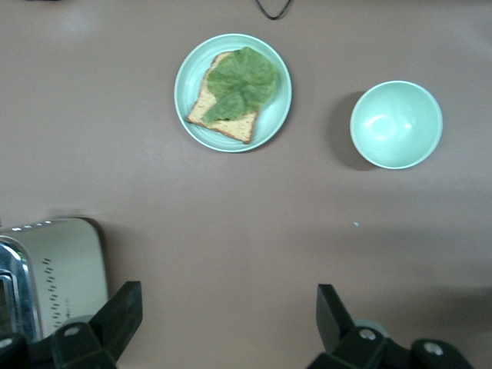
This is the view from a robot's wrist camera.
Operator: Of the toaster and the green plate seen at column 274, row 111, which one is farther from the camera?
Robot: green plate
